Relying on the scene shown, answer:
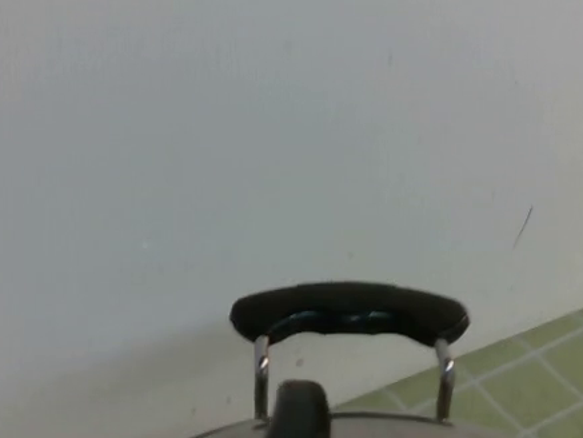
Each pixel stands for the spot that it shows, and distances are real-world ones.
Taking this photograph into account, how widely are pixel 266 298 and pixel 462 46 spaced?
17.7 cm

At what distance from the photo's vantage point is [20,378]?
0.372 meters

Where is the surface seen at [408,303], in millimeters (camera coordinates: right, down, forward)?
(44, 32, 304)

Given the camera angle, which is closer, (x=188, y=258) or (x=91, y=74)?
(x=91, y=74)

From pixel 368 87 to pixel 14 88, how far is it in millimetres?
166

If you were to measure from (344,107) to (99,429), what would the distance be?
207 millimetres

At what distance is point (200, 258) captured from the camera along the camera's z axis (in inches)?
15.41

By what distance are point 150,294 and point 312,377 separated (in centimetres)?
13.3

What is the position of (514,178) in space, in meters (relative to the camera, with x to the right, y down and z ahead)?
(0.128, -0.023, 0.473)

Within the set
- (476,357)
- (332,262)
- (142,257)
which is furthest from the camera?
(476,357)

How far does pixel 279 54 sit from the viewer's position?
361 millimetres

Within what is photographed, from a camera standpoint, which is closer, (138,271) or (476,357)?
(138,271)

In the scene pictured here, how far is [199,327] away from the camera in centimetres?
41.2

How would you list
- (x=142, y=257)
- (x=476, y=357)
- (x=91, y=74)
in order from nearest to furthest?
(x=91, y=74) → (x=142, y=257) → (x=476, y=357)

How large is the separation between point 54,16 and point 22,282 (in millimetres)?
117

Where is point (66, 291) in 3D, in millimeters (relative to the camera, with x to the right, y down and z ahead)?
(-103, 33, 363)

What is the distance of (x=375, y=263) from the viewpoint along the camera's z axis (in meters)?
0.453

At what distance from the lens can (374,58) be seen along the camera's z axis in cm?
38.5

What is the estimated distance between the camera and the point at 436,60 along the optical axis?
15.83 inches

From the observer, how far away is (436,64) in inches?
15.87

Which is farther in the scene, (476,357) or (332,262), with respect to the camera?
(476,357)

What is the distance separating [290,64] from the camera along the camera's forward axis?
1.201 ft

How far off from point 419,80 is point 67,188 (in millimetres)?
179
